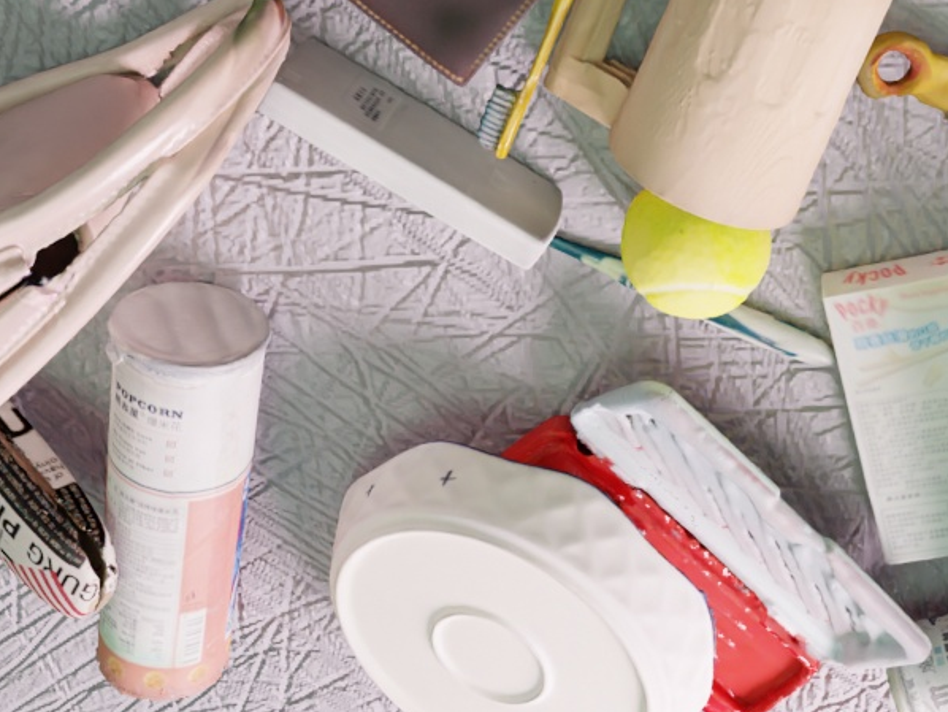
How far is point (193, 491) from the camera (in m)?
0.68
